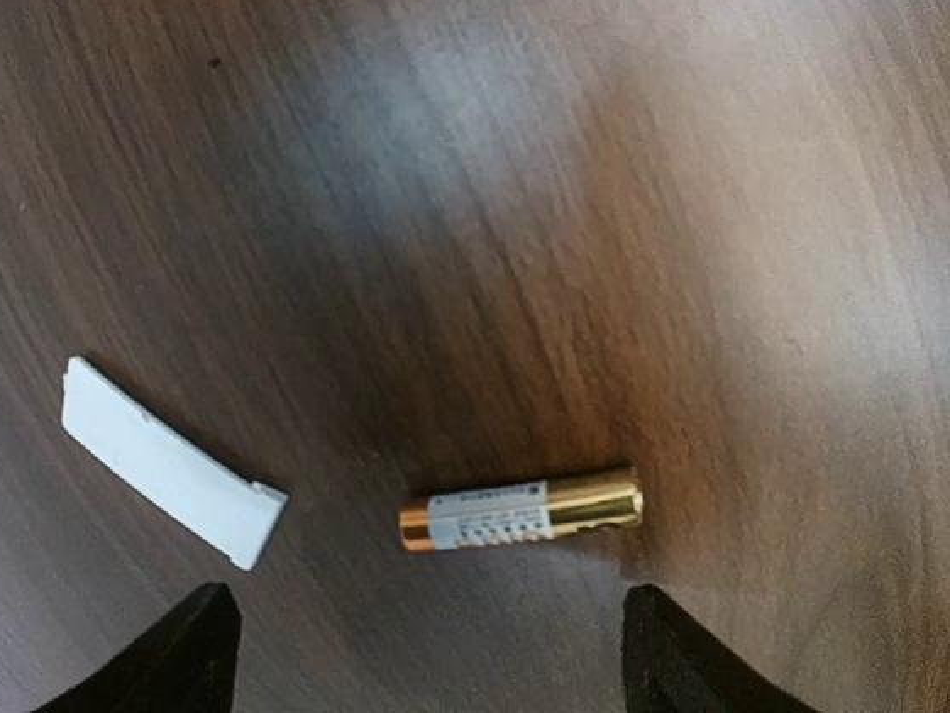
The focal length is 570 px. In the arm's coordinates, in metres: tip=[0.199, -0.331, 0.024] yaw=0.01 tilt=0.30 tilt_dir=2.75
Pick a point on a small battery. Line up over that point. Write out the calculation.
Small battery: at (556, 508)
Where the gripper would land: (454, 556)
Offset right in the image ~ 0.019 m
Offset up in the image ~ 0.021 m
Image right, in the arm's axes = (cos(yaw), sin(yaw)) = (cos(0.01), sin(0.01)) = (1.000, 0.010)
Image up, in the arm's axes = (-sin(yaw), cos(yaw)) = (-0.010, 1.000)
Move = offset right * image right + offset up * image up = 0.019 * (1.000, 0.010) + 0.021 * (-0.010, 1.000) = (0.019, 0.021) m
Goal = tip + move = (0.199, -0.331) + (0.019, 0.021) = (0.218, -0.310) m
Distance to move = sqrt(0.019**2 + 0.021**2) = 0.028 m
Lined up before the move (within 0.02 m)? 0.028 >= 0.02, so no
